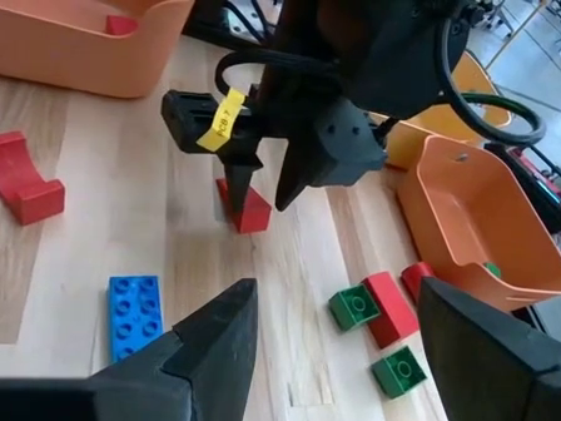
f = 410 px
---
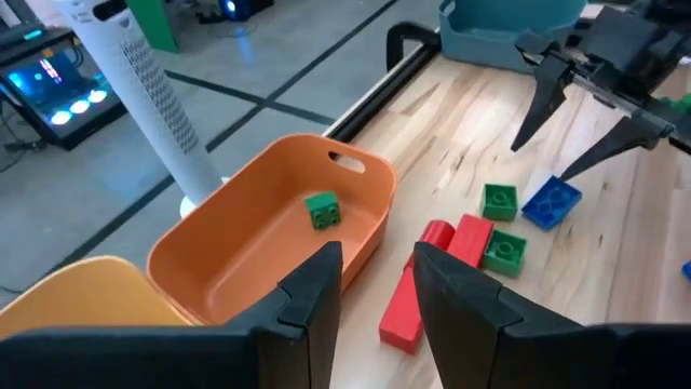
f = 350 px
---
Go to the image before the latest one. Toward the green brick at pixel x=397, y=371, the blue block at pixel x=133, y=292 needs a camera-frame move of 195mm to the right, 75mm down and 58mm forward.
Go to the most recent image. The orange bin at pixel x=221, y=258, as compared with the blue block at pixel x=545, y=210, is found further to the left in the image.
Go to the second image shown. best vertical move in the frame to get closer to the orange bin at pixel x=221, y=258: down
